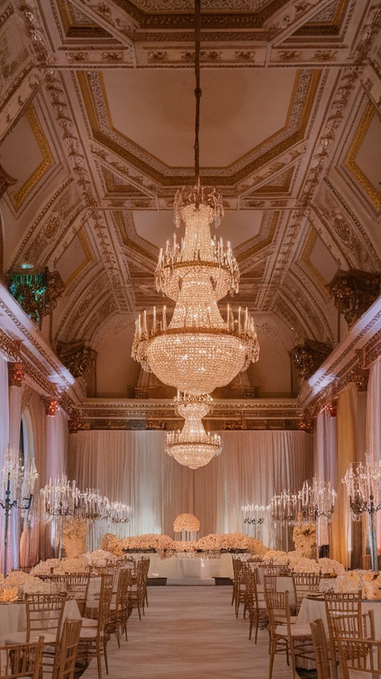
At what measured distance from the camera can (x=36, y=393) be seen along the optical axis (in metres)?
19.5

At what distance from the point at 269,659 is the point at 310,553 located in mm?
12474

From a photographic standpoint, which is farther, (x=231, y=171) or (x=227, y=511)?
(x=227, y=511)

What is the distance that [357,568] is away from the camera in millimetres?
16255

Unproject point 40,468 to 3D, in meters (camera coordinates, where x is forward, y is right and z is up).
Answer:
(19.73, -3.69, -3.19)

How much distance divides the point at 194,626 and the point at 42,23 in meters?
8.98

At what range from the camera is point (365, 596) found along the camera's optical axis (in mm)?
8760

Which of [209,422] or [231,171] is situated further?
[209,422]

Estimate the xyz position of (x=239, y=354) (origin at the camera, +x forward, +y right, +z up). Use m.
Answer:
(9.18, 0.55, -0.17)

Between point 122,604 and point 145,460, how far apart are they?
15.0m

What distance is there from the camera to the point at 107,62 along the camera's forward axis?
11.1 meters

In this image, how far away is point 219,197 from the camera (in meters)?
9.88

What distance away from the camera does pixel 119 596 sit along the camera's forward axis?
34.7 ft

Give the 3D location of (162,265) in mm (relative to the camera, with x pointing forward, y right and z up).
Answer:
(9330, -326, 839)

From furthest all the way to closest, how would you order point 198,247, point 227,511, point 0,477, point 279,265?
point 227,511
point 279,265
point 0,477
point 198,247

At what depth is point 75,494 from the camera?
1774cm

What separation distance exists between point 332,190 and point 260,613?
779 cm

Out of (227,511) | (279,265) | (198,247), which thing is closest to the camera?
(198,247)

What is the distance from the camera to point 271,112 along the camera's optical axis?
42.1 feet

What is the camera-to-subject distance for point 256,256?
19.2 m

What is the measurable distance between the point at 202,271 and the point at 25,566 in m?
9.94

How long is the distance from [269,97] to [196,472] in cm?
1580

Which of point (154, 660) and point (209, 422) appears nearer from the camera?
point (154, 660)
